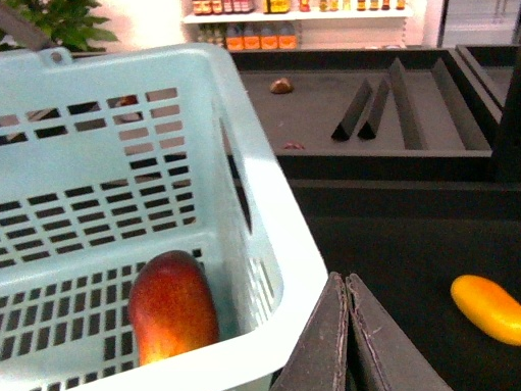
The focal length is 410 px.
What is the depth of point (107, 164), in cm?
36.6
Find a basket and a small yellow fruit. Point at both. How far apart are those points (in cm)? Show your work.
Basket: pixel (109, 148), depth ≈ 35.8 cm
Small yellow fruit: pixel (485, 303), depth ≈ 57.1 cm
Offset in the image plane ≈ 46.8 cm
Depth offset = 57.1 − 35.8 = 21.3 cm
Distance = √(offset in the image plane² + depth offset²) = √(46.8² + 21.3²) = 51.4 cm
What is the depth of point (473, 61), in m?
1.25
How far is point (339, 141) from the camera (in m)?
1.04
